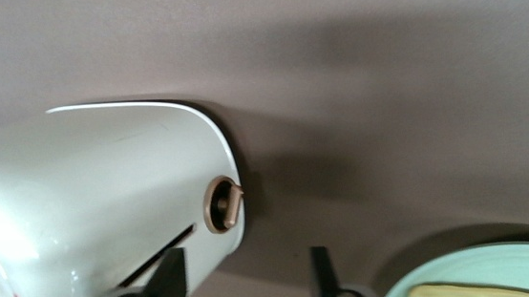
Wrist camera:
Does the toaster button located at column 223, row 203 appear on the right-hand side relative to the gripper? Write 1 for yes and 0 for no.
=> 0
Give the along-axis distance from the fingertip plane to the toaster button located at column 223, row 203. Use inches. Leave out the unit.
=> 4.0
